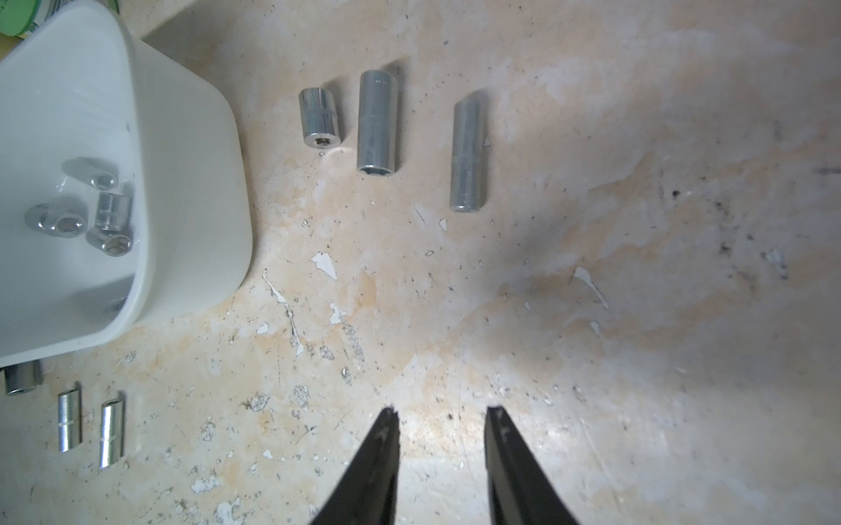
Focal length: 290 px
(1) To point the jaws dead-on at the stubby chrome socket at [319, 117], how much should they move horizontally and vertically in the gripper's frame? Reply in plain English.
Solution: Roughly 6.3 centimetres left and 8.0 centimetres up.
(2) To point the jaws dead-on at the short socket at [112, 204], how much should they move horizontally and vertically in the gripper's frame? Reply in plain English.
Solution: Roughly 25.8 centimetres left and 1.7 centimetres up.
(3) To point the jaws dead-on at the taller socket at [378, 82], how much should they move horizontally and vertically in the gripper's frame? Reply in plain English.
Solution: Roughly 2.9 centimetres left and 9.5 centimetres up.
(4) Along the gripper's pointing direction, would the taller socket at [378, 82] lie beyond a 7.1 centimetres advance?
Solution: Yes.
